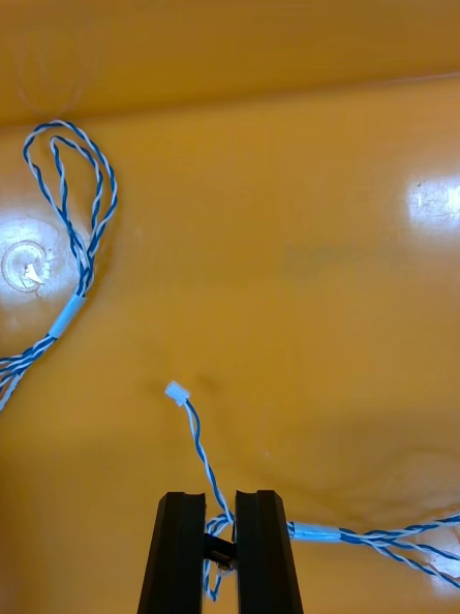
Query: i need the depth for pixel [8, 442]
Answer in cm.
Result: Around 17.0 centimeters.
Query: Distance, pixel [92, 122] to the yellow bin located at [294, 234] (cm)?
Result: About 9.0 centimeters apart.
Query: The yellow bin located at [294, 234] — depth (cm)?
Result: Depth: 16.1 centimeters.
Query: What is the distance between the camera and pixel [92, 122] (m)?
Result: About 0.158 meters.
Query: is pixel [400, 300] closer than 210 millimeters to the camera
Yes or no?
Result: Yes
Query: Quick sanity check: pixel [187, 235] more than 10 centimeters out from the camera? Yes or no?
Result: Yes
